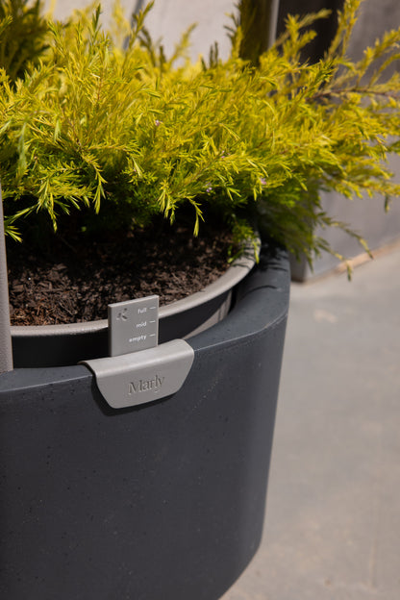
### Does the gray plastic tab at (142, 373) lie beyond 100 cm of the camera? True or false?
false

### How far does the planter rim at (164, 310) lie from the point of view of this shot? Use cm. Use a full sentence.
The planter rim at (164, 310) is at a depth of 78.6 cm.

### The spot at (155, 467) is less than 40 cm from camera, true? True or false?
false

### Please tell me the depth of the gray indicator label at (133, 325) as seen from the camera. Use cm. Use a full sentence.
The gray indicator label at (133, 325) appears at a camera distance of 75.2 cm.

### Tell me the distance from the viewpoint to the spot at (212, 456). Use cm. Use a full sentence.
In camera coordinates, the spot at (212, 456) has a depth of 84.5 cm.

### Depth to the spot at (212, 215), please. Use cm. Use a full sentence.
The depth of the spot at (212, 215) is 92.3 cm.

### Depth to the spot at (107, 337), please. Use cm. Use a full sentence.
The range from the camera to the spot at (107, 337) is 77.1 cm.

